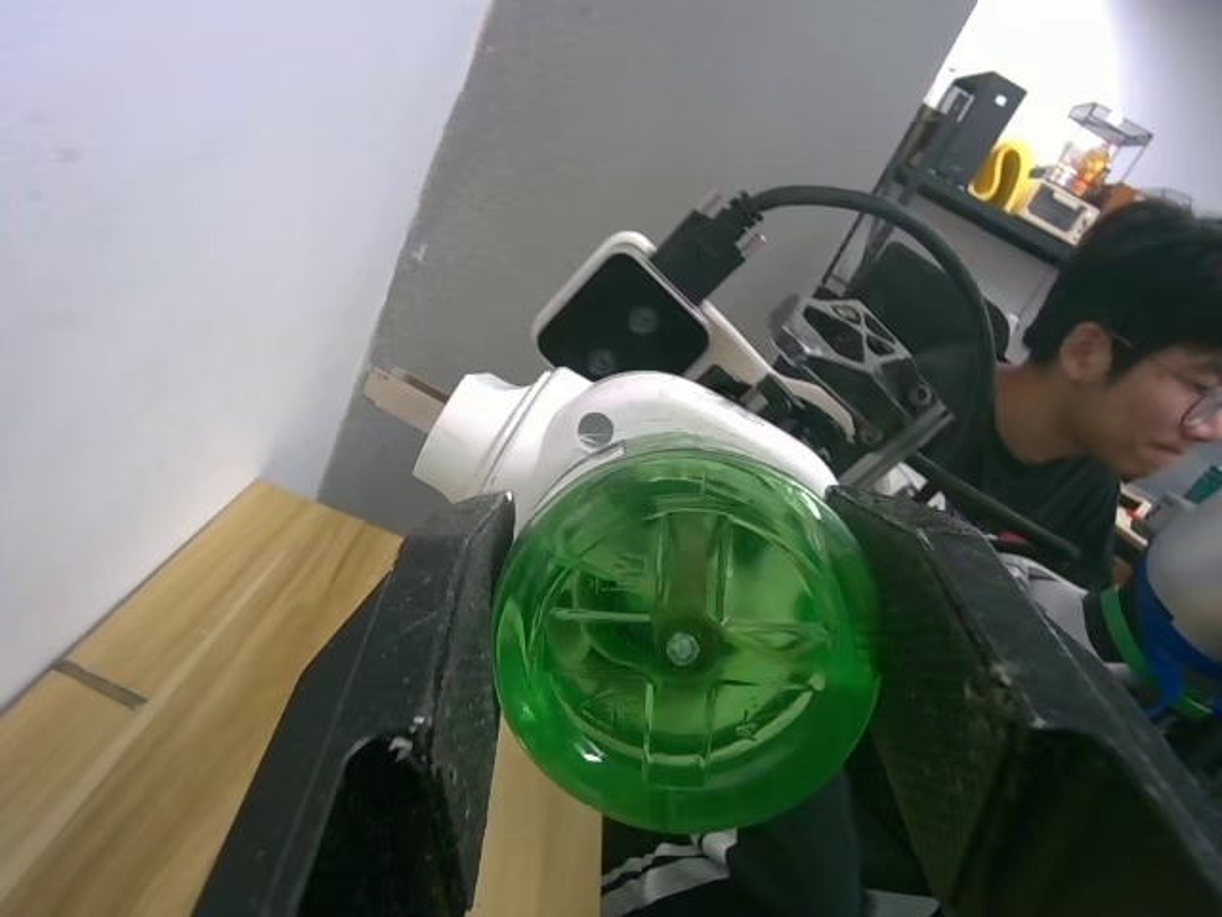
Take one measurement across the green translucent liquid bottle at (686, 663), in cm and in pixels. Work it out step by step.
Real size: about 4.2 cm
Edges: (686, 447), (686, 831)
Apparent size = 831 - 447 = 384 px
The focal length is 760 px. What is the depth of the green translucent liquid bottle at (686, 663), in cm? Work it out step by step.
Distance from the camera = focal length * real size / apparent size = 760 * 4.2 / 384 = 8.3 cm
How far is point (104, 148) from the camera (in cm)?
25.6
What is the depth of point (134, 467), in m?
0.37
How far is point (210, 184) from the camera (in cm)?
33.3
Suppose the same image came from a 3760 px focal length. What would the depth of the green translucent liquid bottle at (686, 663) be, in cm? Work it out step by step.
Distance from the camera = focal length * real size / apparent size = 3760 * 4.2 / 384 = 41.1 cm
